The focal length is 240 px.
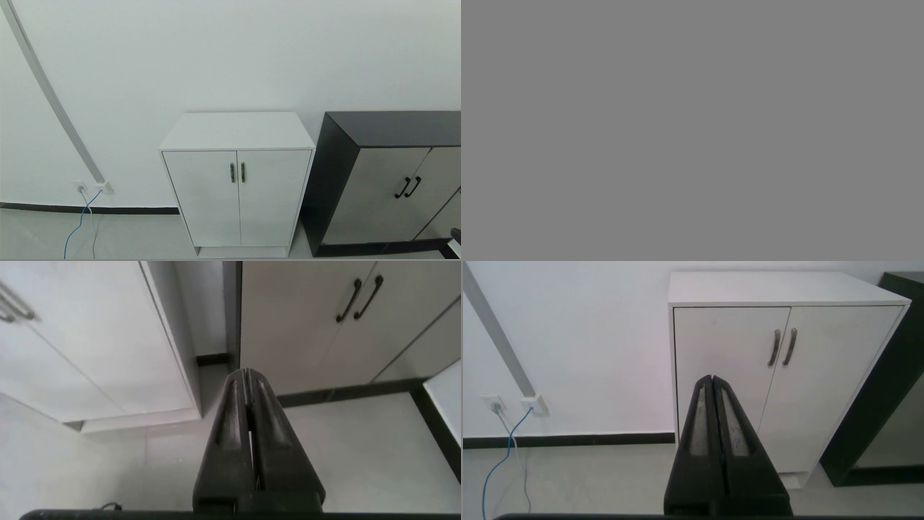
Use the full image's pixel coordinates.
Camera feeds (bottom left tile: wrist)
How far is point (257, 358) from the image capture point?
0.800m

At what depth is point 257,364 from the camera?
2.720 ft

